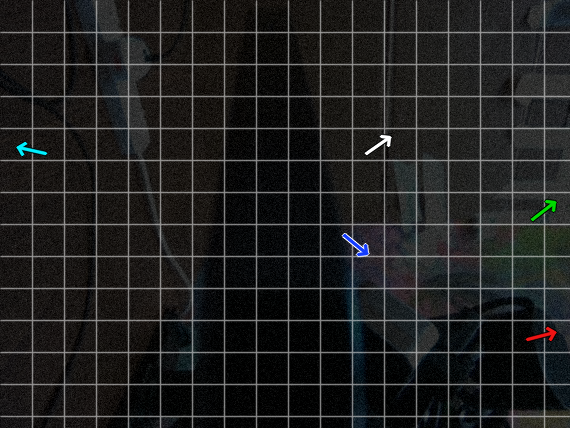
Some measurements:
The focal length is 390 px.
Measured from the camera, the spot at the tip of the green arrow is 94.3 centimetres away.
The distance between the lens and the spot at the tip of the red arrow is 23.9 centimetres.
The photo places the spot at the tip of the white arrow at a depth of 89.6 centimetres.
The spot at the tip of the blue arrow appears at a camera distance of 105.0 centimetres.
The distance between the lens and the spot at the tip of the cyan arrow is 35.5 centimetres.
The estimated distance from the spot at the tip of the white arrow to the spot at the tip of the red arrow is 70.6 centimetres.
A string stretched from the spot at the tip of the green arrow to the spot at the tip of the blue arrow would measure 46.3 centimetres.
